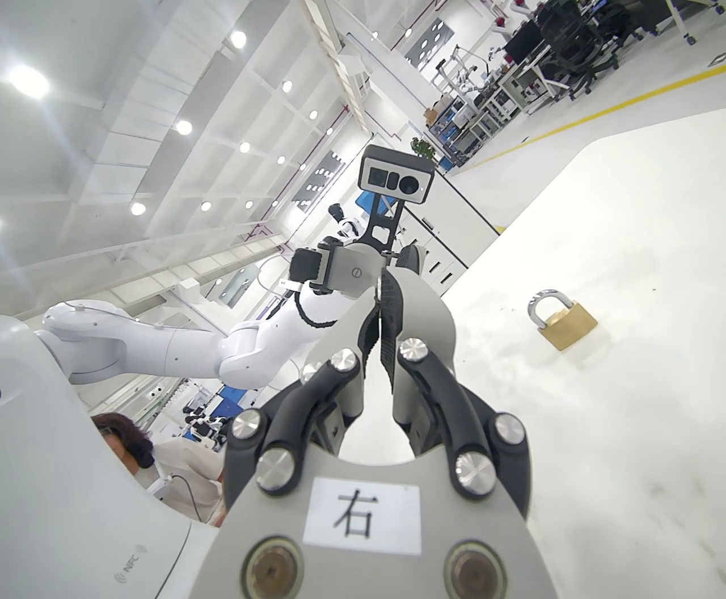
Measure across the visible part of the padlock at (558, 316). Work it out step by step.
Actual span: about 4.6 cm
Edges: (541, 334), (574, 301)
Span in pixels = sqrt((574 - 541)^2 + (334 - 301)^2) = 47 px
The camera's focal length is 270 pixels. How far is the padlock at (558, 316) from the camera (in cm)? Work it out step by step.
Distance = focal length * actual span / span in pixels = 270 * 4.6 / 47 = 26.4 cm
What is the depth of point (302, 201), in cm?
610.6
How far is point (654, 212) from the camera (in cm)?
26.6
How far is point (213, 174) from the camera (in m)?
4.295
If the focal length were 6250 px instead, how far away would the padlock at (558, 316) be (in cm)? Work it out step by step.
Distance = focal length * actual span / span in pixels = 6250 * 4.6 / 47 = 611.7 cm
